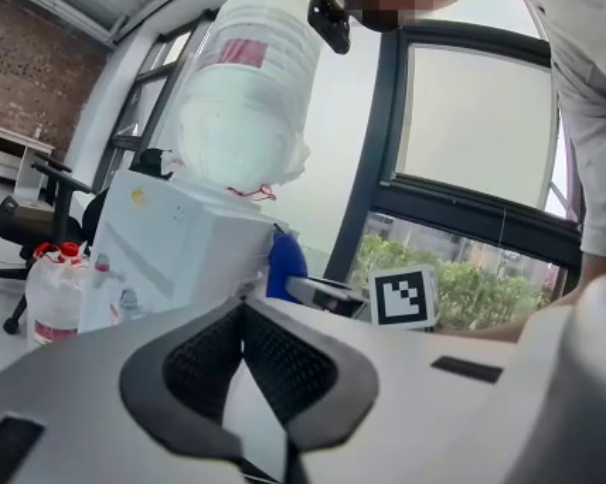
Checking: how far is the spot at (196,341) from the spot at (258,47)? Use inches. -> Around 15.7 in.
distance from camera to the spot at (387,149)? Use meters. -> Around 0.739 m.
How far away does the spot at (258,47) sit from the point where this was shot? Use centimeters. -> Roughly 25.4 cm.
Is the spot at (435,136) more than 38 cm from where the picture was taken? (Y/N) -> Y
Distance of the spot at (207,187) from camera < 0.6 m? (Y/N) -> Y
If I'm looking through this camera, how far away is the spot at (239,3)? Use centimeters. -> It's roughly 23.9 cm from the lens.
